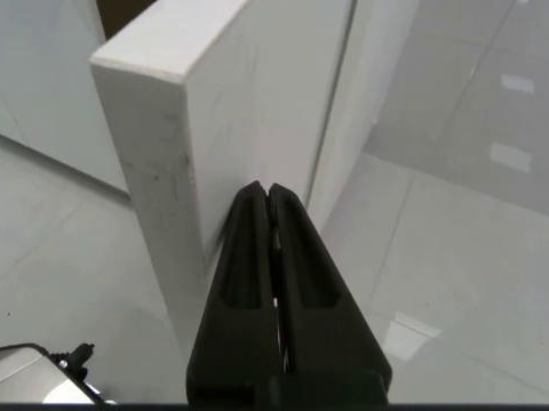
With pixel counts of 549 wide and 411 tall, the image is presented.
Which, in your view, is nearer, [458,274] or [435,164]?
[458,274]

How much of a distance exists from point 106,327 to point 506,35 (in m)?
1.013

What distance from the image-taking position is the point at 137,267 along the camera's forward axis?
2.754 feet

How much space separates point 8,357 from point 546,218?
1152 millimetres

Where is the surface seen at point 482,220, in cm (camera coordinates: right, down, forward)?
(50.4, 3.8, 95.7)

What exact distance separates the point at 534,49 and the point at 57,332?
3.719ft

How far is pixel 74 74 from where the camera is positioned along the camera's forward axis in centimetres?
67.5

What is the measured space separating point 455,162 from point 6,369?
106.7cm

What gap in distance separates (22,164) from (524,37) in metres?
1.267

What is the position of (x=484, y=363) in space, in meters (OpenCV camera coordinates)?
(0.401, 0.305, 0.754)

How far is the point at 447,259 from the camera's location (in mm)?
890

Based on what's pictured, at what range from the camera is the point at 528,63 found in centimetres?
81.8

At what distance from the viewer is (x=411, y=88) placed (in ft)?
3.125

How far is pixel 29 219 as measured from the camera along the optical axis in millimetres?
910

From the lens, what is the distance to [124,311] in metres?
0.777

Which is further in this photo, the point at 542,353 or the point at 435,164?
the point at 435,164

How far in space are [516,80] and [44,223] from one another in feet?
3.773

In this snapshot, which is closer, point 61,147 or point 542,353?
point 542,353

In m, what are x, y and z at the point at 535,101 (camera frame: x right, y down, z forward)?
(0.572, -0.230, 0.873)

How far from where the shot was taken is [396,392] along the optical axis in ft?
2.357

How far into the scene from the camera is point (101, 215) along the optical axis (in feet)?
3.032
